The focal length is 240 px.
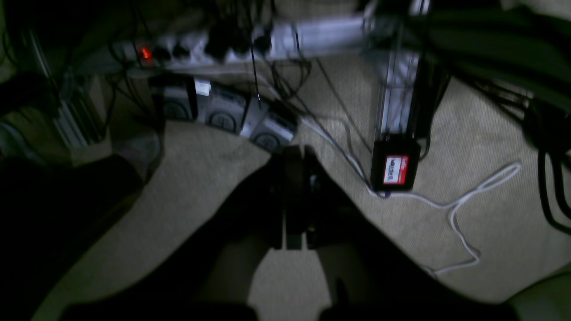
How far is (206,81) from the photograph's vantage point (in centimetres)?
58.9

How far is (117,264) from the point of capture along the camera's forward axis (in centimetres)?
100.9

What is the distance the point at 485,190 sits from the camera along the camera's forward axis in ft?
2.420

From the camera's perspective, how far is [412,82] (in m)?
0.526

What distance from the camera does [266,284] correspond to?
942 mm

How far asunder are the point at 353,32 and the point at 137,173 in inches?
24.30

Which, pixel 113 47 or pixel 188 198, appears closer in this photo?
pixel 113 47

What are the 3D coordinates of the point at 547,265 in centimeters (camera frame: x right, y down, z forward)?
(93.6, 37.4, 86.1)

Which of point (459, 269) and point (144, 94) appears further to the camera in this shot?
point (459, 269)

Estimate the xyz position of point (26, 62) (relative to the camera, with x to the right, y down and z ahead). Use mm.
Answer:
(-568, -218, 508)

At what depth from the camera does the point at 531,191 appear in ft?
2.370

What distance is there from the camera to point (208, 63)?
51.2 cm

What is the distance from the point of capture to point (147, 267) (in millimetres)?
1001

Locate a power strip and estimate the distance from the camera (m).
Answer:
(249, 42), 0.486 m

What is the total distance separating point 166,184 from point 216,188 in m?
0.165

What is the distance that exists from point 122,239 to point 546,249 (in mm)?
1546

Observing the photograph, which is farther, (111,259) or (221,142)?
(111,259)

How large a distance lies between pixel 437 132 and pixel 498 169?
22.9cm
